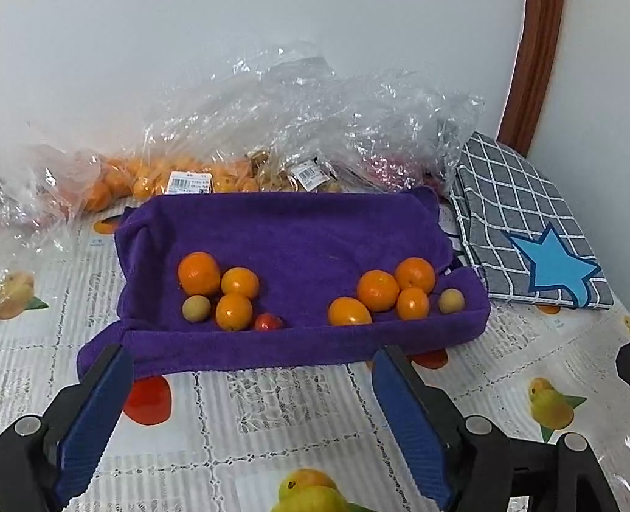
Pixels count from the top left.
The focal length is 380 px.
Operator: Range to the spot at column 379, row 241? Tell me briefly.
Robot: 44.2 centimeters, roughly.
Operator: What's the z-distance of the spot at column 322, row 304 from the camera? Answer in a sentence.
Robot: Its depth is about 35.2 centimeters.
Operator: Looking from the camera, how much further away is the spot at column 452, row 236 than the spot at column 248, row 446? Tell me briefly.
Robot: Roughly 24.0 centimeters.
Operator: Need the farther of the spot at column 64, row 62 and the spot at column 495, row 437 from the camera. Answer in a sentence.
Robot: The spot at column 64, row 62 is the more distant one.
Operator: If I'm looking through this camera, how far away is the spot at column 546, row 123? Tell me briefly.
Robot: 62.2 centimeters from the camera.
